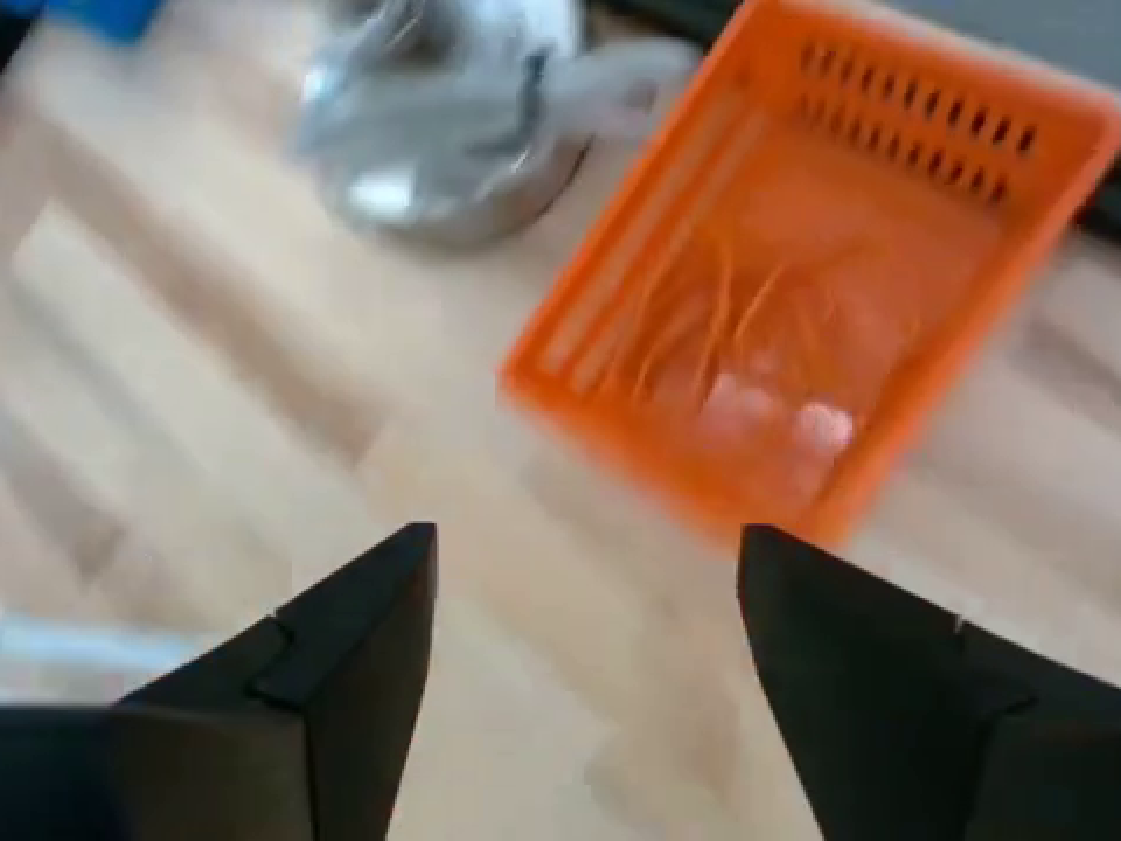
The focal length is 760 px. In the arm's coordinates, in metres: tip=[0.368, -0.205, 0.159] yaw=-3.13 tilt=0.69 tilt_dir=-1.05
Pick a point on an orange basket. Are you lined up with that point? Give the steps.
Orange basket: at (860, 183)
Spot straight below the gripper: (731, 581)
Error right in the picture ≈ 0.054 m
Error up in the picture ≈ 0.137 m
Picture right, in the arm's axes = (cos(yaw), sin(yaw)) = (cos(-3.13), sin(-3.13)) = (-1.000, -0.012)
Picture up, in the arm's axes = (-sin(yaw), cos(yaw)) = (0.012, -1.000)
Move = error right × picture right + error up × picture up = 0.054 × (-1.000, -0.012) + 0.137 × (0.012, -1.000) = (-0.052, -0.138) m
New position = tip + move = (0.368, -0.205) + (-0.052, -0.138) = (0.316, -0.343) m
Distance to move = √((-0.052)² + (-0.138)²) = 0.147 m
Lined up (within 0.02 m)? 0.147 ≥ 0.02, so no
